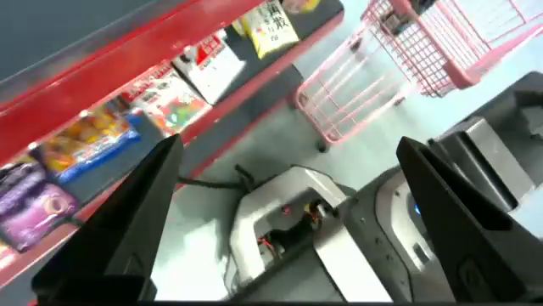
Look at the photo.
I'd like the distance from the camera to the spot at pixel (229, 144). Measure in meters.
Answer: Roughly 1.072 m.
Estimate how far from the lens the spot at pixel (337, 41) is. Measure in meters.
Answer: Roughly 1.338 m.
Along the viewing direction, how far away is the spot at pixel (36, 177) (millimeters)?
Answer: Roughly 511 mm.
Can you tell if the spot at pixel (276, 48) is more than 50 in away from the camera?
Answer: No.
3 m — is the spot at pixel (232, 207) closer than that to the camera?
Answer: Yes.
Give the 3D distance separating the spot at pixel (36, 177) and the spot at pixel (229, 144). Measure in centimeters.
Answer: Roughly 63.2 cm.
